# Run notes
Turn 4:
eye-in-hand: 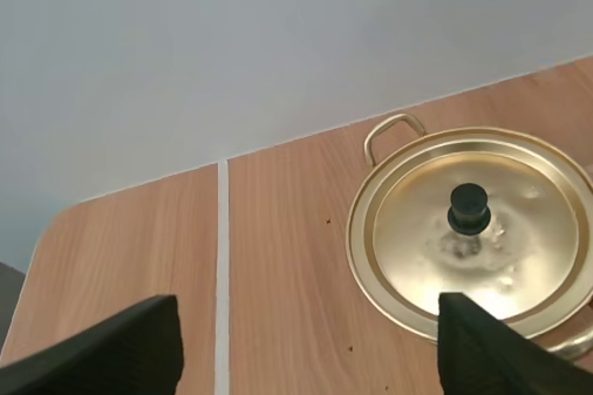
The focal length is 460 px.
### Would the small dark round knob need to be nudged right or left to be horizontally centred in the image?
Left

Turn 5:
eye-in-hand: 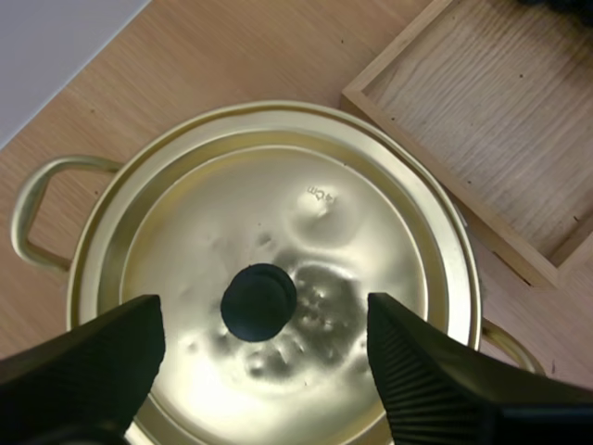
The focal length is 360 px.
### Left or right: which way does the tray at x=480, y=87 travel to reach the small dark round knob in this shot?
Left

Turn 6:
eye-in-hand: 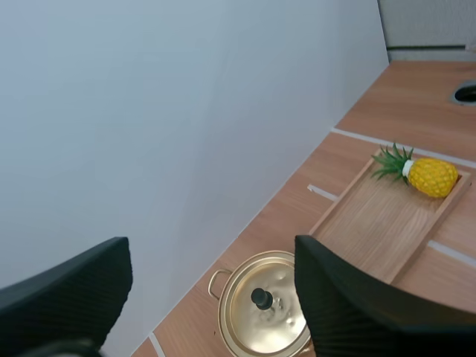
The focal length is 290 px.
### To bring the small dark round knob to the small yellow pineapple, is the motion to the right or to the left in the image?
Right

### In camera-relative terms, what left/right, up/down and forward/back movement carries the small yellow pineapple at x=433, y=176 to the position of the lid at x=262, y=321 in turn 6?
Left 0.268 m; down 0.211 m; back 0.026 m

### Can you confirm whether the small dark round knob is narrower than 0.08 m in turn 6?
Yep

